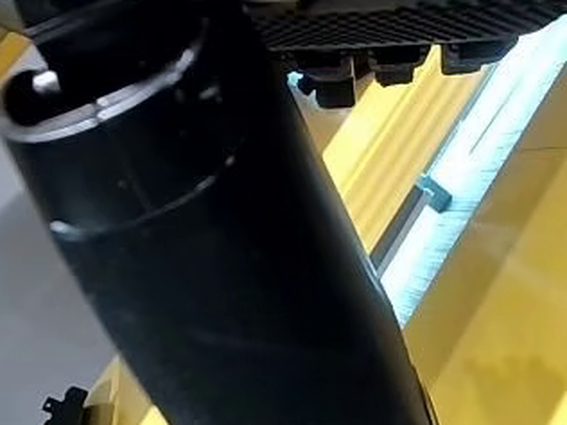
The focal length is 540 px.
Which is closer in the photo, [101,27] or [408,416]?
[101,27]

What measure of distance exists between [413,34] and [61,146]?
0.047m

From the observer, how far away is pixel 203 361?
69 mm

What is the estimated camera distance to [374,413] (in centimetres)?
7.6

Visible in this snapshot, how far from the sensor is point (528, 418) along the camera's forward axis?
1.993 ft

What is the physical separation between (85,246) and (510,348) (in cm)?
72.2

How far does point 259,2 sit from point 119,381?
2.107 ft

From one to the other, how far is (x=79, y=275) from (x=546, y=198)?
84.5cm

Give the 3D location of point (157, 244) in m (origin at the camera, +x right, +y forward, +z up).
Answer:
(-0.014, 0.063, -0.004)

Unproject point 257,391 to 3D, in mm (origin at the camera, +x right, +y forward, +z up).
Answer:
(-3, 71, -23)

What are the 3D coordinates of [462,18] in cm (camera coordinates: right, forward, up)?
(2.3, 6.6, 2.5)

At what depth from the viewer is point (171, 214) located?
62 millimetres

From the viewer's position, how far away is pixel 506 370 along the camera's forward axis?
26.57 inches

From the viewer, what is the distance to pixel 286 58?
0.085 meters

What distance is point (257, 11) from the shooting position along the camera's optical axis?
6.4 centimetres

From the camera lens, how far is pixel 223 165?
0.202 ft

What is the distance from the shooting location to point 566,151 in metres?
0.815

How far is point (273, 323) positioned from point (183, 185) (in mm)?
20
